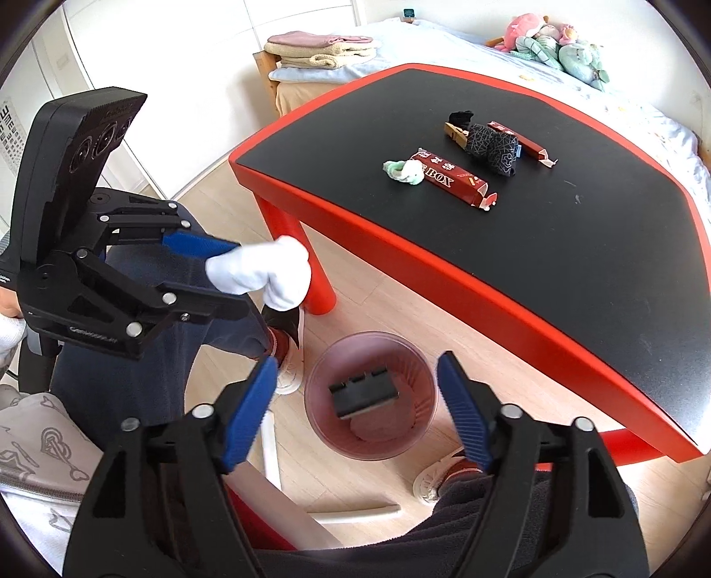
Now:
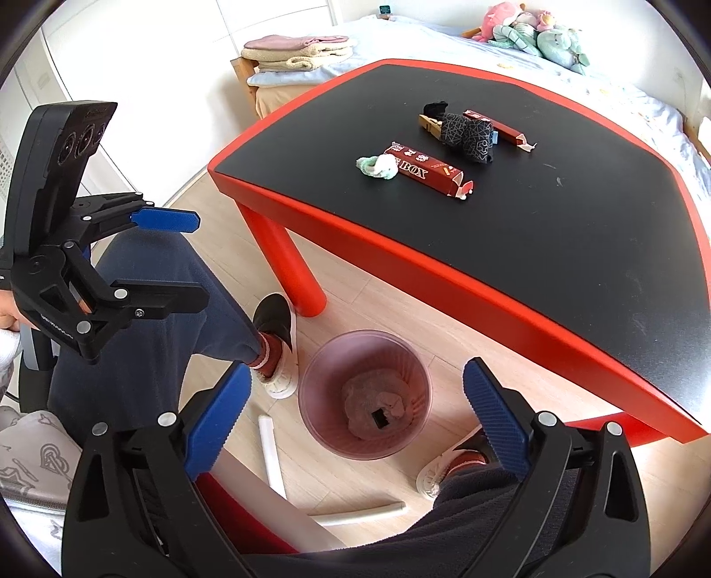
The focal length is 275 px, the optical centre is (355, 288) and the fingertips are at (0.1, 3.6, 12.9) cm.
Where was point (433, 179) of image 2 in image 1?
[459, 188]
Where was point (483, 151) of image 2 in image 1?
[507, 164]
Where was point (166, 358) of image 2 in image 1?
[176, 347]
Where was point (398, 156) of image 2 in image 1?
[425, 162]
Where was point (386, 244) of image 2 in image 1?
[409, 249]
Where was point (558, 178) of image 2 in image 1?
[577, 195]
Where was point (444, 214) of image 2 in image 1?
[467, 224]
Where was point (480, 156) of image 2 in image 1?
[504, 169]
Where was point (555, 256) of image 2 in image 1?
[570, 272]
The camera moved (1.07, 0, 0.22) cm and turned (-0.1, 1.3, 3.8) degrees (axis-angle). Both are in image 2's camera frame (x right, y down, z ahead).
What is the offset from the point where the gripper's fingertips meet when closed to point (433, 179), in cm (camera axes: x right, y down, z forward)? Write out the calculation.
Match in image 1: (459, 188)
Lens distortion: too large to triangulate
Depth by eye ≈ 21.0 cm
Right of the camera ≈ 6.6 cm
Down from the camera ≈ -9.2 cm
From the fingertips = (right, down, depth) - fingertips = (6.6, -9.2, 21.0) - (0.1, 3.6, 12.9) = (6.5, -12.8, 8.1) cm
Would the fingertips close on that exact spot? no
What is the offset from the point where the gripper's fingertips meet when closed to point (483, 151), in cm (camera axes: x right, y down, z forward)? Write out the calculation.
Match in image 1: (507, 164)
Lens distortion: too large to triangulate
Depth by eye ≈ 21.0 cm
Right of the camera ≈ 11.8 cm
Down from the camera ≈ -12.6 cm
From the fingertips = (right, down, depth) - fingertips = (11.8, -12.6, 21.0) - (0.1, 3.6, 12.9) = (11.7, -16.2, 8.1) cm
Would the fingertips close on that exact spot? no
